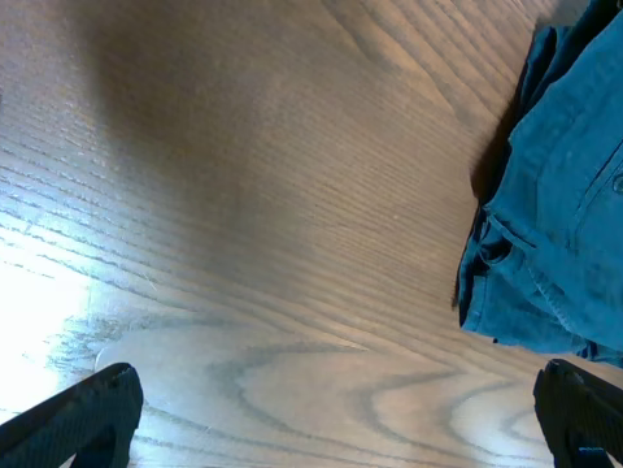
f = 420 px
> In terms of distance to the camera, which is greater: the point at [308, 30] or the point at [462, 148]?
the point at [462, 148]
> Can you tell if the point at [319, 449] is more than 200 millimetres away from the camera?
yes
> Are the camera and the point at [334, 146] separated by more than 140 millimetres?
yes
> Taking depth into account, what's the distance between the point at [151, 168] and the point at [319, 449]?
233 millimetres
